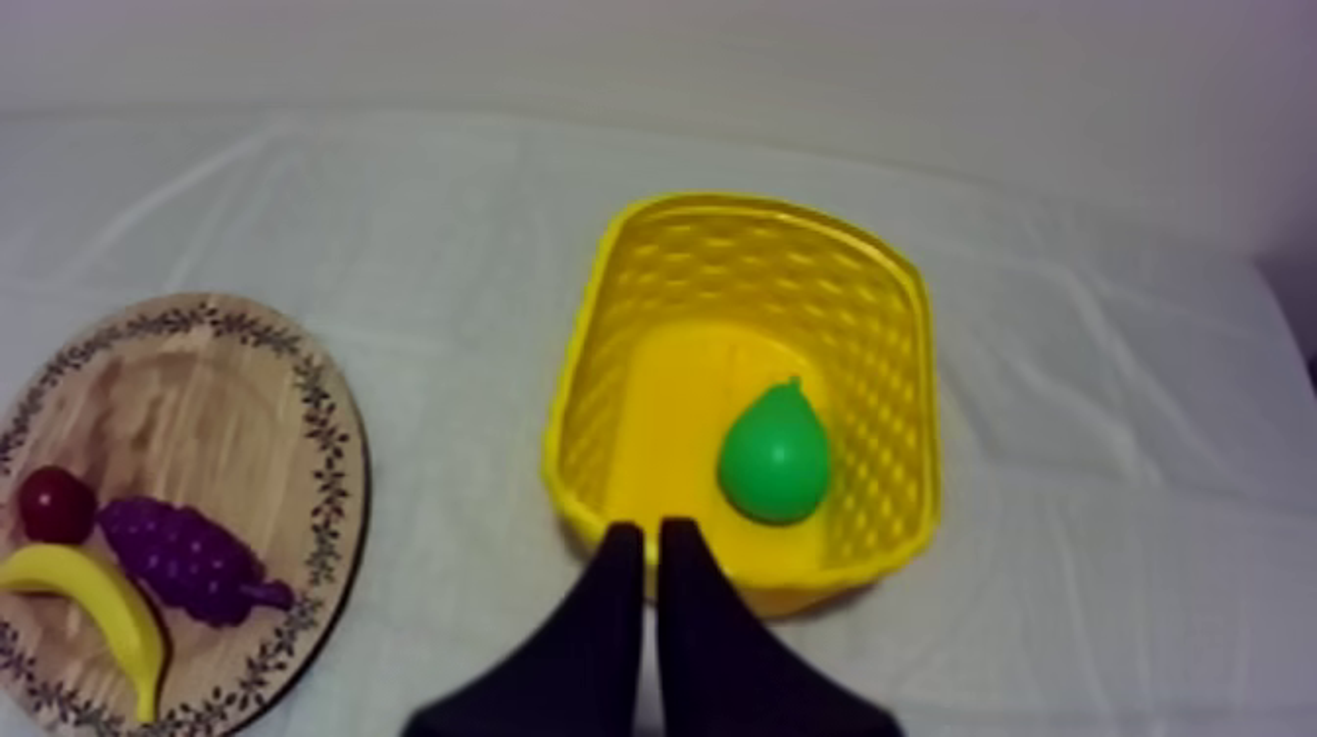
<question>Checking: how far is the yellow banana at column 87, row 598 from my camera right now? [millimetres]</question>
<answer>307 millimetres</answer>
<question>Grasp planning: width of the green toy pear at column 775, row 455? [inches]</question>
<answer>2.6 inches</answer>
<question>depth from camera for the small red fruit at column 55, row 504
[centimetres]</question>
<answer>32.8 centimetres</answer>
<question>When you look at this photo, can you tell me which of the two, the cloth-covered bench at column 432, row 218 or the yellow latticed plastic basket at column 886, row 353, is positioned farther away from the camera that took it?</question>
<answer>the cloth-covered bench</answer>
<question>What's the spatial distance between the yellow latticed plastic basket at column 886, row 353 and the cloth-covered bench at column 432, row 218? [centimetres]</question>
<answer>32.0 centimetres</answer>
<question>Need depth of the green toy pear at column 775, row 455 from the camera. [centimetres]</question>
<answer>39.5 centimetres</answer>
